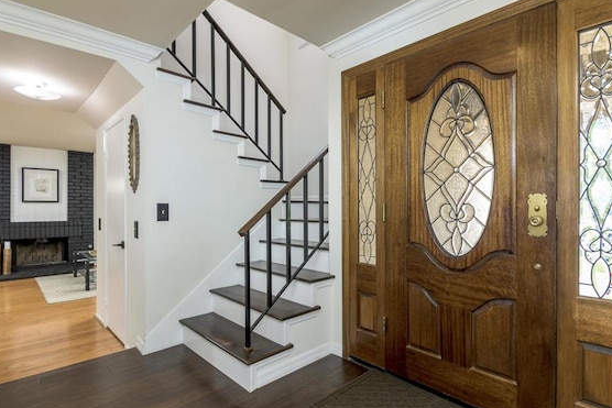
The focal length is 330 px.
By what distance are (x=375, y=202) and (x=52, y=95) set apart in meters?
3.02

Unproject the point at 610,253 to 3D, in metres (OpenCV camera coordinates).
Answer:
(1.31, 0.21, 1.40)

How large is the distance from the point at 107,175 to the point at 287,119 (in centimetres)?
216

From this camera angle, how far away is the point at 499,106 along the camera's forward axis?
1685 mm

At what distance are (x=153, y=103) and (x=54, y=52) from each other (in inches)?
26.4

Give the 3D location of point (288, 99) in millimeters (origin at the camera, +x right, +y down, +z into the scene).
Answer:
(-224, -1381, 4355)

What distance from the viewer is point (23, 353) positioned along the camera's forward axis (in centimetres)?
265

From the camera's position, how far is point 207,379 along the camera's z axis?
2157 mm

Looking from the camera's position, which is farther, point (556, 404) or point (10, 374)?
point (10, 374)

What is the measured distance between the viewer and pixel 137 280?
2.69 meters

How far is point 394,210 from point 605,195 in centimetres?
104

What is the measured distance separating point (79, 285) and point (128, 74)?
416cm

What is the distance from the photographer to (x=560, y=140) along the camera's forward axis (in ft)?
4.92

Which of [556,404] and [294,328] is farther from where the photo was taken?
[294,328]

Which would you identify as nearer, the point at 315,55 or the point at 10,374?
the point at 10,374

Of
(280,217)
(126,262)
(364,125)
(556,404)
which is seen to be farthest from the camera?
(280,217)

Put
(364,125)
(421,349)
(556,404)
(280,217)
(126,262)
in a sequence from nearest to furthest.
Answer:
(556,404) < (421,349) < (364,125) < (126,262) < (280,217)

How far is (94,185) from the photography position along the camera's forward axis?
279 inches

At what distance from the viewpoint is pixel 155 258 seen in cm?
259

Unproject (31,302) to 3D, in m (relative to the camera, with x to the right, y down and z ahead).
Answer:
(-3.52, 1.27, 4.25)

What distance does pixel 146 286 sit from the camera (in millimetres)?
2550

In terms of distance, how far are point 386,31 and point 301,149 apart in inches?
81.3

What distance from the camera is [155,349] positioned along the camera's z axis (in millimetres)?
2588
